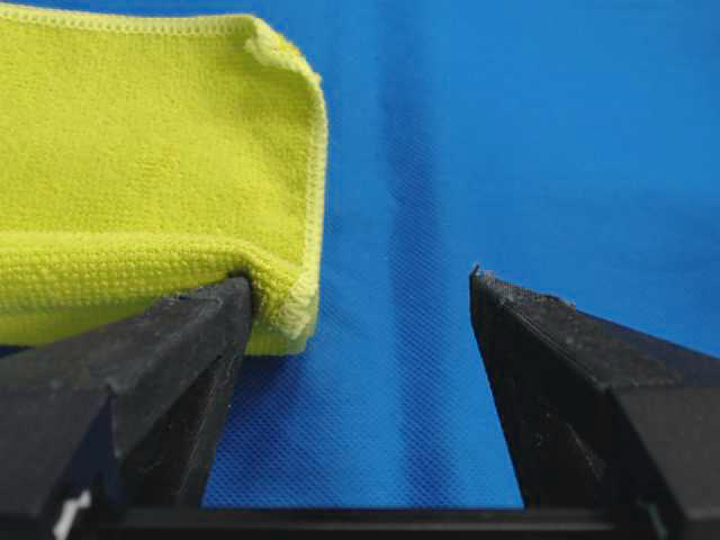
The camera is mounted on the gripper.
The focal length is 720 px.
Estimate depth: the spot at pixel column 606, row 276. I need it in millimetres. ~221 mm.
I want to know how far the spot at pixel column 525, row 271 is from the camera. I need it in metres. ~0.216 m.
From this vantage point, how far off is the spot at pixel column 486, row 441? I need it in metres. ~0.190 m.
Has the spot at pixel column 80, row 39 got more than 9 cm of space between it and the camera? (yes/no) Yes.
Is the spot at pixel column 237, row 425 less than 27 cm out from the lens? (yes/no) Yes.
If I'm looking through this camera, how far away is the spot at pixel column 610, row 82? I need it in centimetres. ~25.7 cm.
